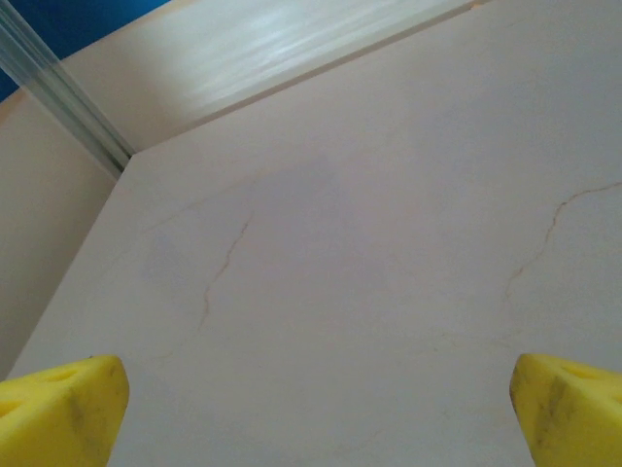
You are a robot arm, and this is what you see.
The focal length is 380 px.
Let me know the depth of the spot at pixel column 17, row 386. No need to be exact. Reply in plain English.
Approximately 75mm.
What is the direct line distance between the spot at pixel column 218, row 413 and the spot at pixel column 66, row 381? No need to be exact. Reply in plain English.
Best guess: 137mm.
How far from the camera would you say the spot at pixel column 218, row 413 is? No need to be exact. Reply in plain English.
198mm or so.
